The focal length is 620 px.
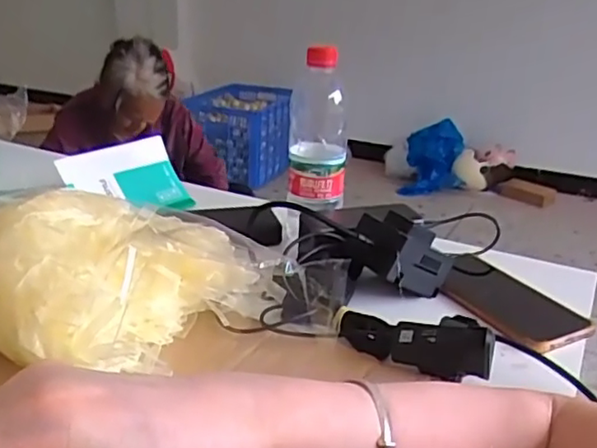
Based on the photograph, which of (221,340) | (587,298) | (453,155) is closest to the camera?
(221,340)

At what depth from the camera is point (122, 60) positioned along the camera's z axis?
146.3cm

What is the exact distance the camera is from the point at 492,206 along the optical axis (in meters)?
2.739

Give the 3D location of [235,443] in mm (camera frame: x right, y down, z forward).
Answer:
(-23, 80, 225)

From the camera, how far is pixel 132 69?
1481 mm

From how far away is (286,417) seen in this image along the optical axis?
24.1cm

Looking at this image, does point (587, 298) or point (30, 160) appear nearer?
point (587, 298)

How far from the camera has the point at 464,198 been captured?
2791 millimetres

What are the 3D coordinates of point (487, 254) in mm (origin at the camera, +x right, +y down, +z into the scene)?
(204, 33, 670)

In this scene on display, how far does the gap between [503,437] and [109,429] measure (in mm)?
193

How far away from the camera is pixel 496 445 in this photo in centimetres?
29.5

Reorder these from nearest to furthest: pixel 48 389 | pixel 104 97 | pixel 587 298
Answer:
1. pixel 48 389
2. pixel 587 298
3. pixel 104 97

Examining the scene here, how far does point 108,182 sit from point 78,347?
1.261 ft

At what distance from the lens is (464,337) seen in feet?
1.487

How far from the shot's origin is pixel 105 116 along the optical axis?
164.0 centimetres

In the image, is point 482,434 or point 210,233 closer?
point 482,434

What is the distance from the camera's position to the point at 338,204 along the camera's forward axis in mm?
687

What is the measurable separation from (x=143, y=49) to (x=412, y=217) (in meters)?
1.067

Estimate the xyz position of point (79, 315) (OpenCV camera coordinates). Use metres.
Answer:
(-0.149, 0.062, 0.421)

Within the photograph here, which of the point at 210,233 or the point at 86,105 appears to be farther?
the point at 86,105

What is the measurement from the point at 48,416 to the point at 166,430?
0.040 metres

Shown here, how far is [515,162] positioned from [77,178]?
244.0 centimetres

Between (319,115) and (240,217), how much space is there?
155mm
